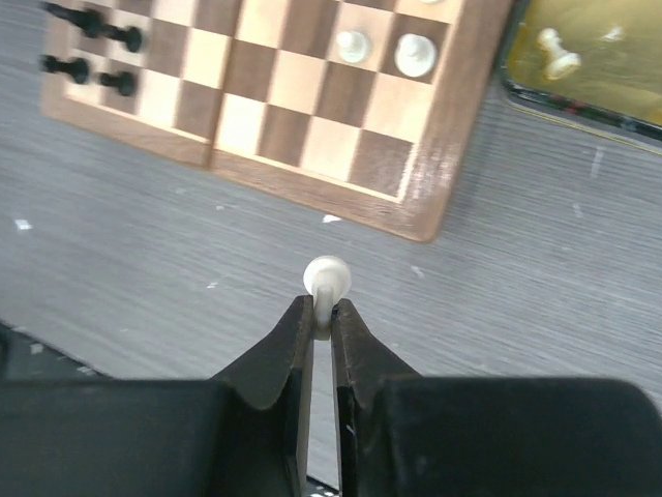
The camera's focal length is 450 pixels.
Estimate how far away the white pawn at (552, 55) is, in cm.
23.5
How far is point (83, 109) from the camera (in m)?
0.308
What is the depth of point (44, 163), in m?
0.361
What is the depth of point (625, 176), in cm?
23.5
